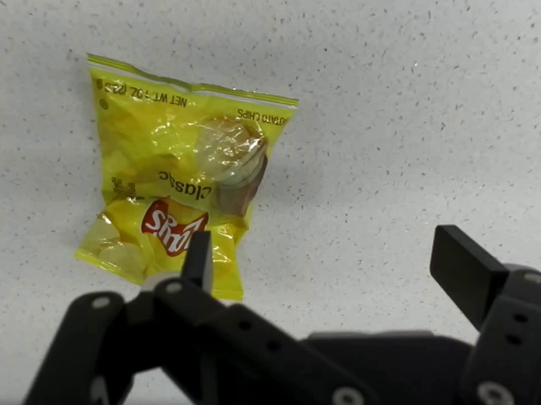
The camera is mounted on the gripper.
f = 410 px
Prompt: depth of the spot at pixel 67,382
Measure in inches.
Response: 3.2 inches.

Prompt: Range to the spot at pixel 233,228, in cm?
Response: 30.4 centimetres.

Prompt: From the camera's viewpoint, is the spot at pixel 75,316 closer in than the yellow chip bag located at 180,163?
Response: Yes.

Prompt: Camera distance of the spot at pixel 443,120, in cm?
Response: 29.5 centimetres.

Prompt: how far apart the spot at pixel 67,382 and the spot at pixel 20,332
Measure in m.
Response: 0.360 metres.

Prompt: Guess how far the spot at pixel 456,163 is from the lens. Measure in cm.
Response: 31.4 centimetres.

